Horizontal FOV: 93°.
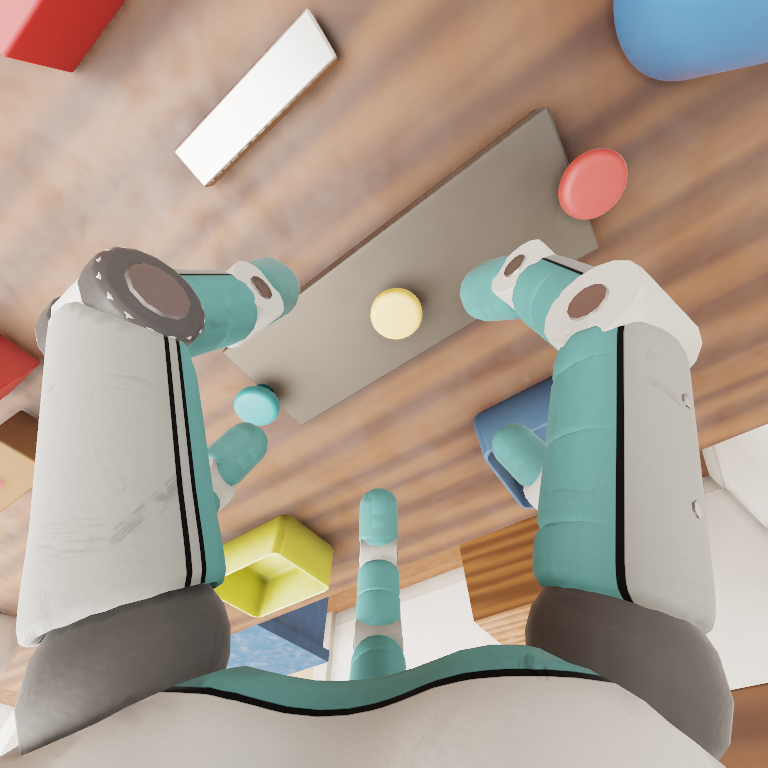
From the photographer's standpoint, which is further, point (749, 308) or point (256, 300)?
point (749, 308)

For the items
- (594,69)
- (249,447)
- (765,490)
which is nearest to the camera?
(249,447)

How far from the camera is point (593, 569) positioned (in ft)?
0.130

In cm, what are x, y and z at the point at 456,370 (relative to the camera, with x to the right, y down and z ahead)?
(6.2, -1.2, 30.9)

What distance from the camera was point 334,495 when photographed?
0.395 metres

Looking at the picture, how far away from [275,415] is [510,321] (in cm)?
19.7

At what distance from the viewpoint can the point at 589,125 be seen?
216 mm

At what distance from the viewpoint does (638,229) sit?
248mm

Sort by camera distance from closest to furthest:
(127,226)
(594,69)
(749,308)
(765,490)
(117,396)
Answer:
1. (117,396)
2. (594,69)
3. (127,226)
4. (749,308)
5. (765,490)

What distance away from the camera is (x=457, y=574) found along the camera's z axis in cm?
202.7

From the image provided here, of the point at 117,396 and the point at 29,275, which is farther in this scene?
the point at 29,275

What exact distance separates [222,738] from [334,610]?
8.867 feet

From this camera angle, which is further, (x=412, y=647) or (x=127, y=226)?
(x=412, y=647)

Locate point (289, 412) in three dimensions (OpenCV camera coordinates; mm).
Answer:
(-80, 24, 307)

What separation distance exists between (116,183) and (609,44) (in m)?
0.300

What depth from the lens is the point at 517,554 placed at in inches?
43.28

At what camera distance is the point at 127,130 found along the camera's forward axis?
0.216 metres

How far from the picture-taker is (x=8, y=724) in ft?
9.864

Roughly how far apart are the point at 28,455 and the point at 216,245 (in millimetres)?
257

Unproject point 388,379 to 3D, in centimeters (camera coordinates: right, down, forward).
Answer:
(0.4, -0.4, 31.3)

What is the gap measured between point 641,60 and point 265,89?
0.198 metres

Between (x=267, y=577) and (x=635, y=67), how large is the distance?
0.587 meters

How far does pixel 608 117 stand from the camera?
21.4 centimetres
